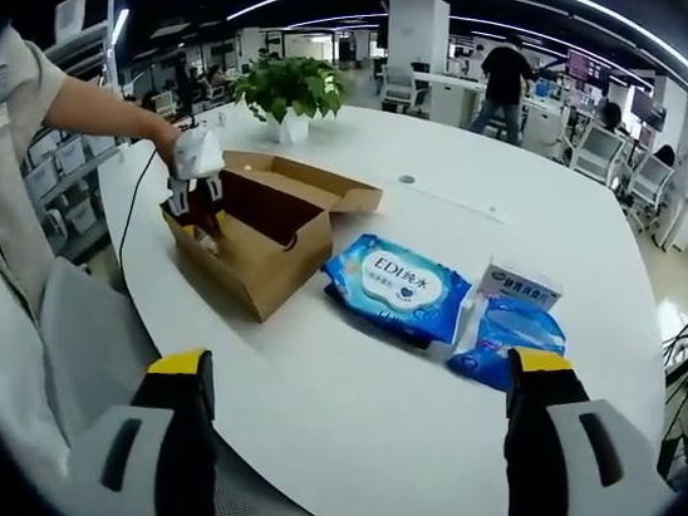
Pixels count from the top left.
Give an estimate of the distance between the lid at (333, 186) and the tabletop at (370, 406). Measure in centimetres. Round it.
My estimate is 41 cm.
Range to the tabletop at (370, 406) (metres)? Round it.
0.25 m or so.
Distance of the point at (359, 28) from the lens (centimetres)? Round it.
Somewhere near 428 cm.
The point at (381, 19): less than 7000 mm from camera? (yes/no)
yes
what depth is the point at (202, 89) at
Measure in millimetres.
The depth is 4178 mm.
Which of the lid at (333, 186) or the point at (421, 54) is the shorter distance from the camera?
Pretty sure it's the lid at (333, 186).
